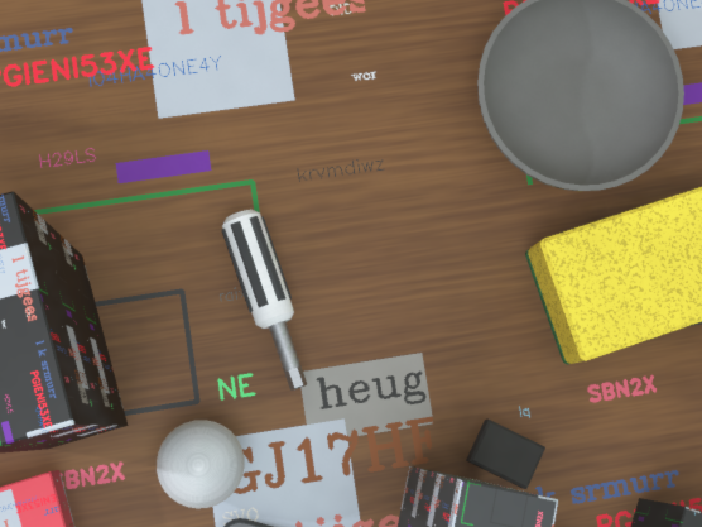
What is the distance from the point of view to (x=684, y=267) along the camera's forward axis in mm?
621

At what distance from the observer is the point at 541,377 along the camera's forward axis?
0.65m

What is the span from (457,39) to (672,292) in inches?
7.04

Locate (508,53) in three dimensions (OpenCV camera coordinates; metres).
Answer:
(0.084, -0.112, 0.660)

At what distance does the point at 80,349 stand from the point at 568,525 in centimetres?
27.1

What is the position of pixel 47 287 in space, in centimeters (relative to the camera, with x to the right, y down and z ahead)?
(-11.9, 0.9, 48.7)

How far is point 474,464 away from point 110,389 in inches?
7.39

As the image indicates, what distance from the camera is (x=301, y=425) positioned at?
0.64 metres

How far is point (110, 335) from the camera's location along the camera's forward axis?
638 millimetres

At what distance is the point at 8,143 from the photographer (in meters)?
0.65

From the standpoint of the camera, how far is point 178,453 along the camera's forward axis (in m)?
0.59

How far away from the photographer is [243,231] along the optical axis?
62.8cm

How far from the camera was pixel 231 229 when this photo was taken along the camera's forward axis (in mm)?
630

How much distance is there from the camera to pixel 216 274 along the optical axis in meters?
0.65

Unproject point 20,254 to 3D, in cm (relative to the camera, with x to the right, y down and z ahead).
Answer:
(-12.3, -0.3, 46.5)
